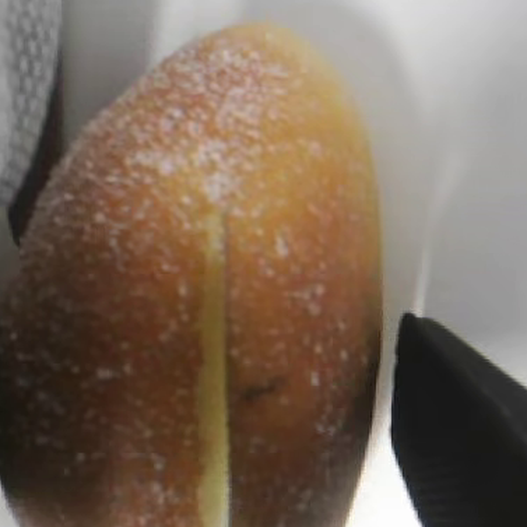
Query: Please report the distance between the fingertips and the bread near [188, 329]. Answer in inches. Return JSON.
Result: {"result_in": 1.1}
